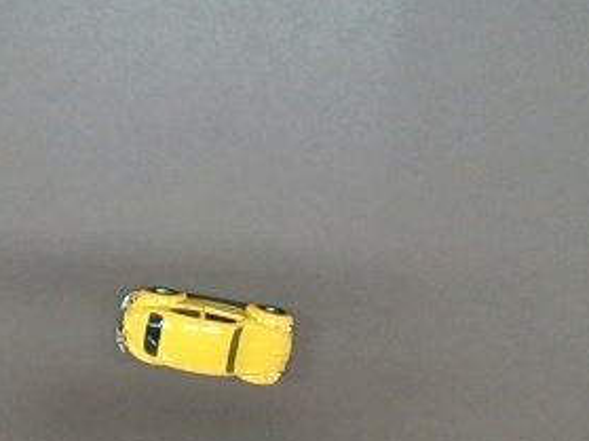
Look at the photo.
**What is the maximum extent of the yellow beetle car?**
10.6 centimetres.

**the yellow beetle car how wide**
4.5 centimetres.

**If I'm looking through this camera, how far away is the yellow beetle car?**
48.7 centimetres.

